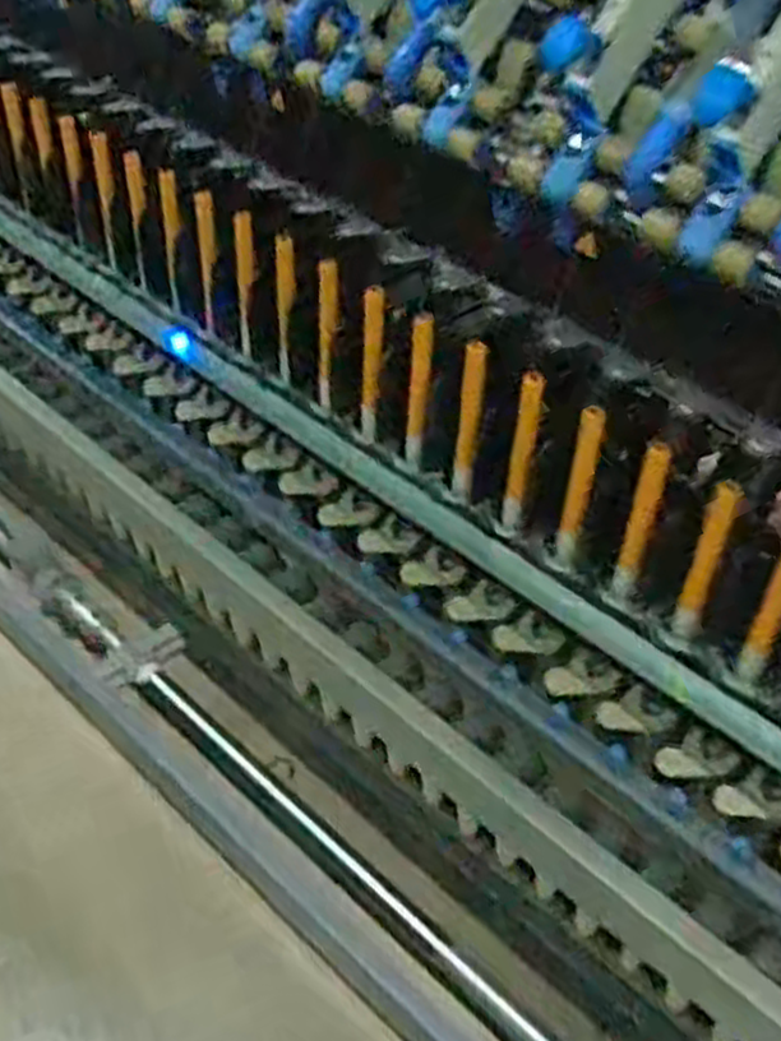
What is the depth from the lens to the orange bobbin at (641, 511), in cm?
87.9
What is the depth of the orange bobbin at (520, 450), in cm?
95.6
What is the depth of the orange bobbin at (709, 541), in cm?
85.7
